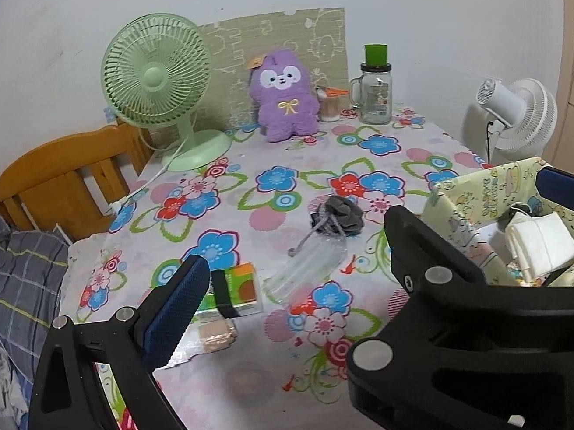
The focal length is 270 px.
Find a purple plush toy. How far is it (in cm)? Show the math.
Pixel: (288, 110)
Opposite edges: (258, 104), (310, 87)
Size in pixels = √((310 - 258)² + (104 - 87)²) = 55 px
Actual size ≈ 12.1 cm
Distance from the camera = focal length × actual size / size in pixels = 270 × 12.1 / 55 = 59.4 cm
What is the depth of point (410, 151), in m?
0.505
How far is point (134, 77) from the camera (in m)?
0.357
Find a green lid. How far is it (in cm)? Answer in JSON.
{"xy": [376, 53], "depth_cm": 54.2}
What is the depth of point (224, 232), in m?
0.359
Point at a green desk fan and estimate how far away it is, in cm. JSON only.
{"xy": [154, 75], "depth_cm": 36.6}
